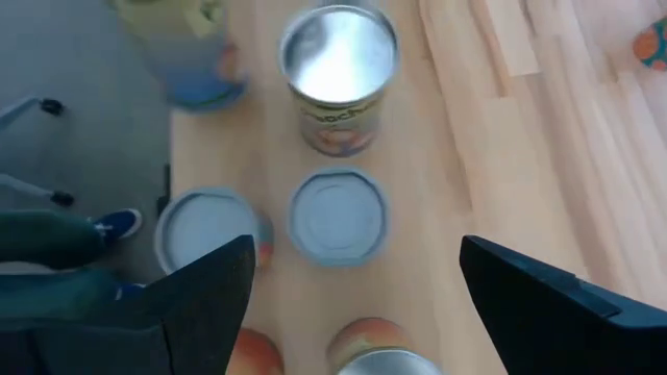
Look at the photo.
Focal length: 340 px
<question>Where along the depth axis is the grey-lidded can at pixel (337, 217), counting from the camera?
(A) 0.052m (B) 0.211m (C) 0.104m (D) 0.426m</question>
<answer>(B)</answer>
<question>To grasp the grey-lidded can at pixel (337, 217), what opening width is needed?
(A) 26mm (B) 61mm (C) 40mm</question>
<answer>(B)</answer>
